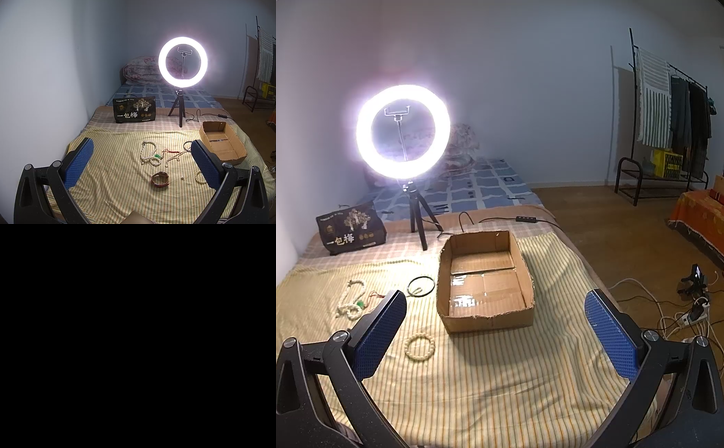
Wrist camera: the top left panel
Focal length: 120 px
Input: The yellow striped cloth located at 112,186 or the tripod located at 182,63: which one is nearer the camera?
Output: The yellow striped cloth.
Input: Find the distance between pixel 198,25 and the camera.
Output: 50.8 inches.
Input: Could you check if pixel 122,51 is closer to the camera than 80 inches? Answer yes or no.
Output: Yes.
